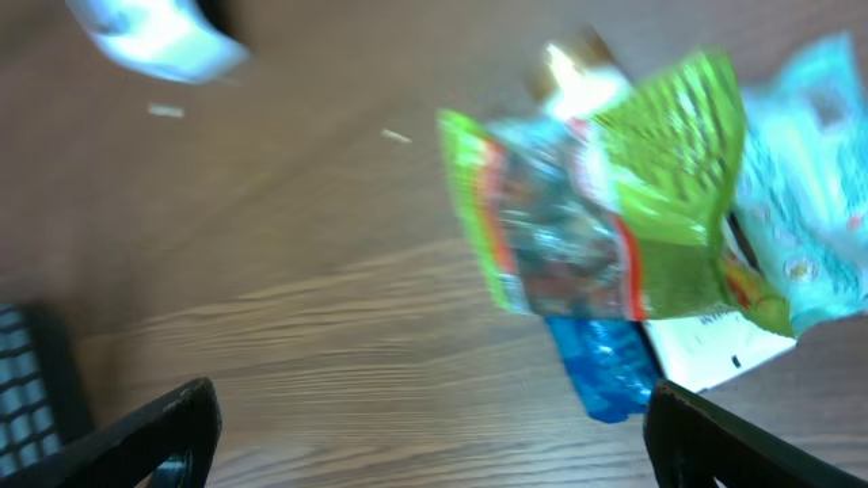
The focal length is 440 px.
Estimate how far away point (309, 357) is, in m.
0.41
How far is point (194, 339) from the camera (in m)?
0.48
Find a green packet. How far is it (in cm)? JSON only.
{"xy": [592, 197], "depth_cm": 21.8}
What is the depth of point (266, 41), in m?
0.38
